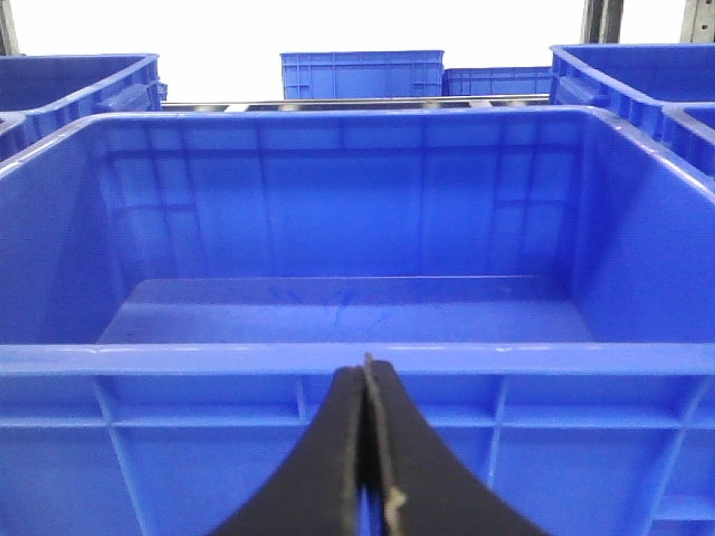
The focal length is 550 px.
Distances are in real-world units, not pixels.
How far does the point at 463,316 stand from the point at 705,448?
26.7cm

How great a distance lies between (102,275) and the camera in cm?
46.1

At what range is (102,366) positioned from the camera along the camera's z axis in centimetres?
18.3

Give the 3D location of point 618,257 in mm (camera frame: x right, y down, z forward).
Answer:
(190, 2, 398)

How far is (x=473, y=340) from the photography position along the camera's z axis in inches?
17.65

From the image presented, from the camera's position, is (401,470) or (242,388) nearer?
(401,470)

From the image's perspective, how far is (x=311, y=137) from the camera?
46.2cm

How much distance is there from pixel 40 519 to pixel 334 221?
0.322 metres

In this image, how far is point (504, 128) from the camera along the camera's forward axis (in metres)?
0.458

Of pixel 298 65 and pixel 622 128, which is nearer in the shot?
pixel 622 128

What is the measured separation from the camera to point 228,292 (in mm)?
511

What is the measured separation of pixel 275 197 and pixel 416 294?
15.5 cm

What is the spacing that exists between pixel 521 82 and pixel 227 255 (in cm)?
152.4

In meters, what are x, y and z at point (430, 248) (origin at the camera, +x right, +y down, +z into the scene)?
(0.071, -0.006, 0.511)

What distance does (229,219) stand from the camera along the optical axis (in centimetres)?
49.9

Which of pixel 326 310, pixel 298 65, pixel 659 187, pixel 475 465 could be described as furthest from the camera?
pixel 298 65

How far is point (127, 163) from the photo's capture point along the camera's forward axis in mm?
475
